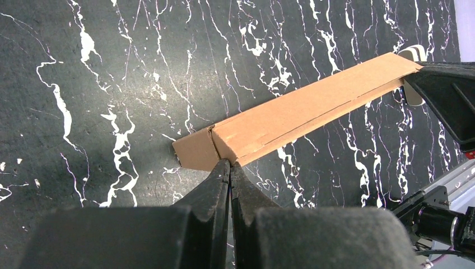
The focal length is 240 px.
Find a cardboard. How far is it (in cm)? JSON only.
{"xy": [252, 133], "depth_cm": 16.4}
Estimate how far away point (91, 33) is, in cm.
23.0
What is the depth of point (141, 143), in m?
0.25
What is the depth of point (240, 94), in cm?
30.1
